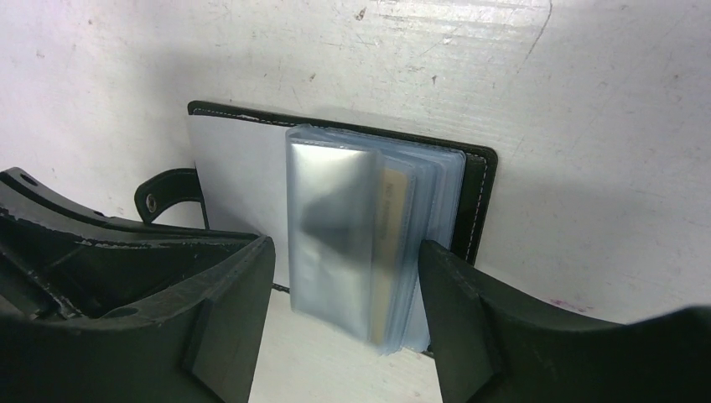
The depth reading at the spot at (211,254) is 18.3 centimetres.
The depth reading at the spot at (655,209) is 11.9 centimetres.
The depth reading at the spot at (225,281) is 9.5 centimetres.
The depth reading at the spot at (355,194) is 14.7 centimetres.
